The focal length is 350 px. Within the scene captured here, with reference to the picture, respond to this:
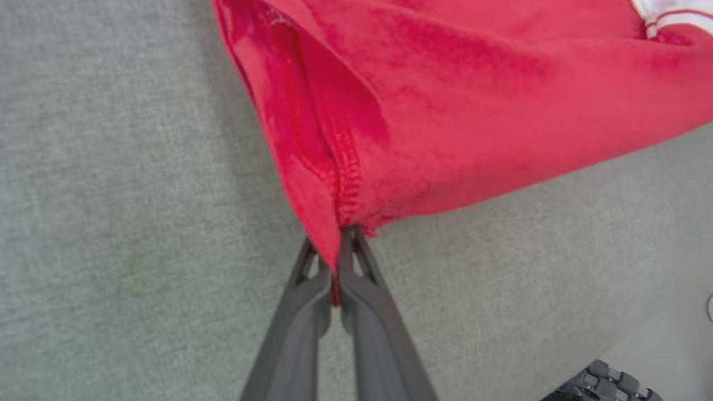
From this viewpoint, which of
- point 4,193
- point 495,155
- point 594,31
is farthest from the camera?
point 594,31

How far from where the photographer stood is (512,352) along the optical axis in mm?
167

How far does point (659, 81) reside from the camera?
0.204m

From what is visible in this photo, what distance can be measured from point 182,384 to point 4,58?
0.120 m

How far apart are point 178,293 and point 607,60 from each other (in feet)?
0.766

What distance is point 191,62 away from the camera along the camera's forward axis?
0.386 feet

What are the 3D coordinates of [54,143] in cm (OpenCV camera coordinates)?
(-9.5, -1.8, 9.9)

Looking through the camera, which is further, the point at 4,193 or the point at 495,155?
the point at 495,155

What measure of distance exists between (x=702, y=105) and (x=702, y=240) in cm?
8.6

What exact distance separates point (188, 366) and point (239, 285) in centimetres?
2.9

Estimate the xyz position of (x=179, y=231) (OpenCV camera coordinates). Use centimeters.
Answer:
(-5.8, 1.0, 11.0)

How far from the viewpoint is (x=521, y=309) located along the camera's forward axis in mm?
171

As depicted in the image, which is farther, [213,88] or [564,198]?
[564,198]

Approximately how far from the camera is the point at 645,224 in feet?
0.691

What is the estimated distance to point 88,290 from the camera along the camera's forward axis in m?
0.099

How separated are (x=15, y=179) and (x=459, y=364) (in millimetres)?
176

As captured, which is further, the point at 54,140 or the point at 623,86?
the point at 623,86

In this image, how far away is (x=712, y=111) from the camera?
219 millimetres

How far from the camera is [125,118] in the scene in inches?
4.23

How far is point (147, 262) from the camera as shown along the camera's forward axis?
106 millimetres

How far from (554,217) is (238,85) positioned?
16.1 cm

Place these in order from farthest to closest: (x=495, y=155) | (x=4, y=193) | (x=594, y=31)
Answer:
(x=594, y=31) → (x=495, y=155) → (x=4, y=193)

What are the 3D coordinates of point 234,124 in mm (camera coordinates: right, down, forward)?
(-43, -27, 120)
